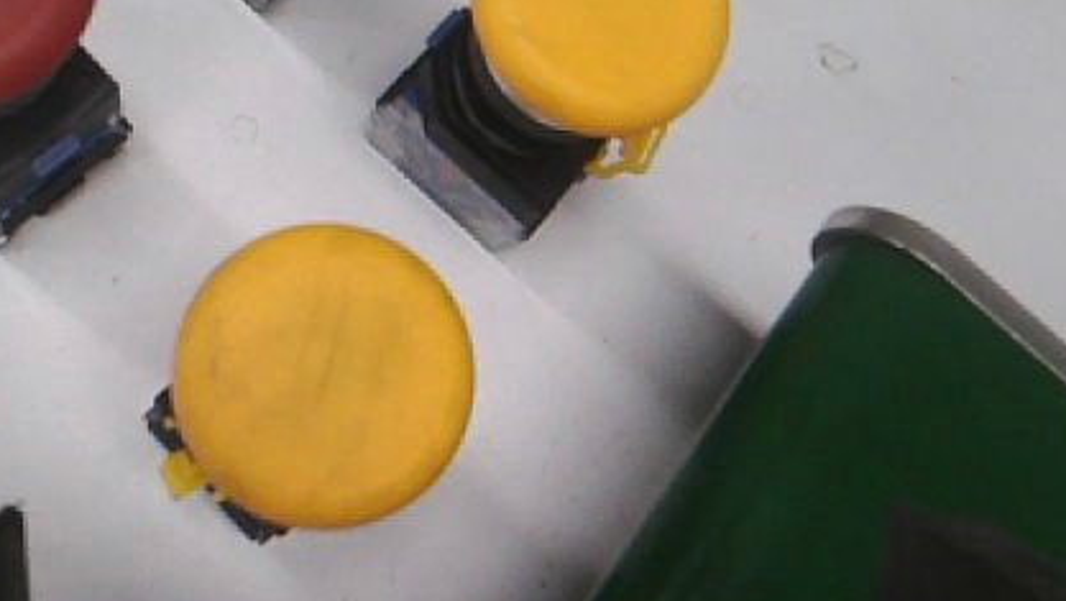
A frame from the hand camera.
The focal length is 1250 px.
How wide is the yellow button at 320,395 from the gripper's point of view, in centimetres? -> About 3.7cm
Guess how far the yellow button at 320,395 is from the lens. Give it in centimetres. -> About 15.6cm
